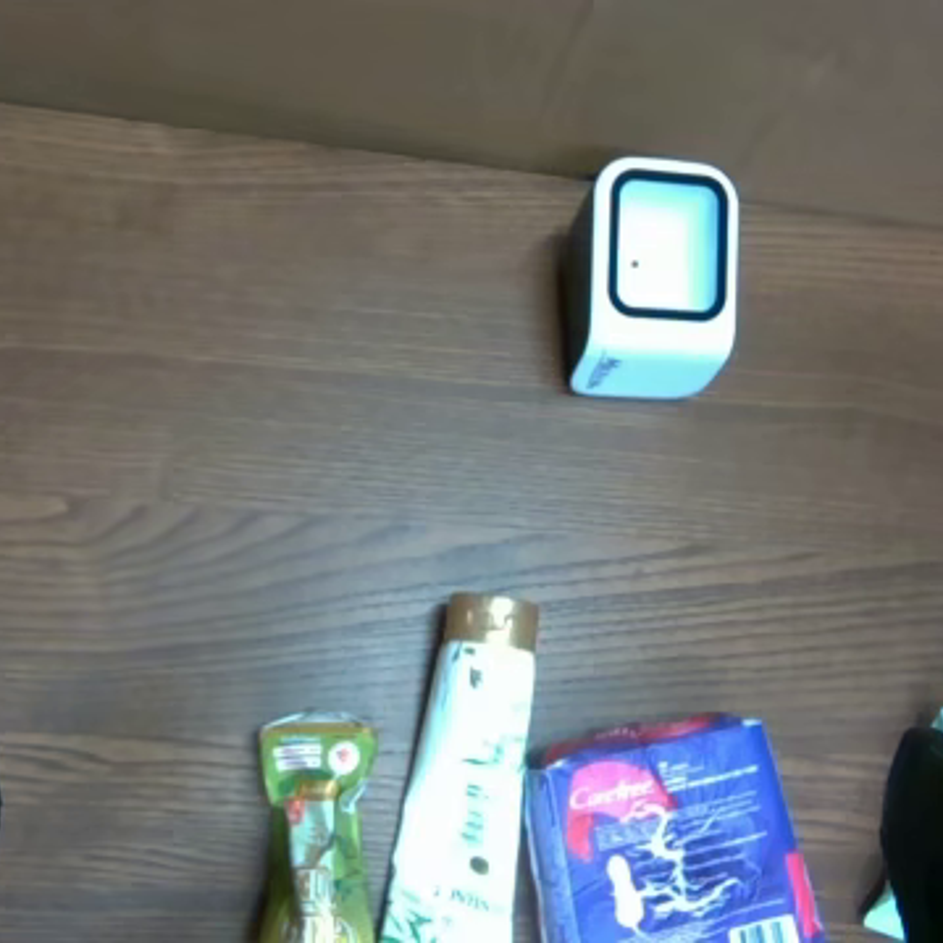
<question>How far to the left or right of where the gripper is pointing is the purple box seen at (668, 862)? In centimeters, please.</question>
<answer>11.2 to the right</answer>
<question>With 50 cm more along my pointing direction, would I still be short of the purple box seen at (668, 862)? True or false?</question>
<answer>False.</answer>
